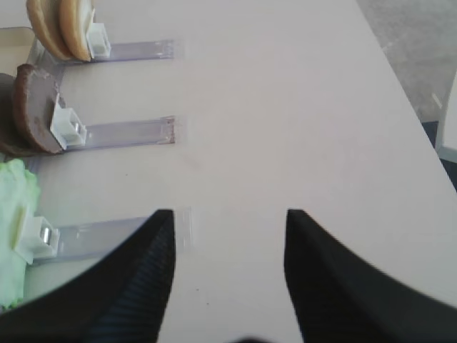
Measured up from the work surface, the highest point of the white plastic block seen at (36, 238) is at 2.1 inches.
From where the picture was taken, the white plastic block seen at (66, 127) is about 14.7 inches away.
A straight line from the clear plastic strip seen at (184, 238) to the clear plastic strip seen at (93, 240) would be 3.4 inches long.
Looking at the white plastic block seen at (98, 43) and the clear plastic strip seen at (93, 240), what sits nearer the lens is the clear plastic strip.
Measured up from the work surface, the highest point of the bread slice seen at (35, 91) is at 3.8 inches.
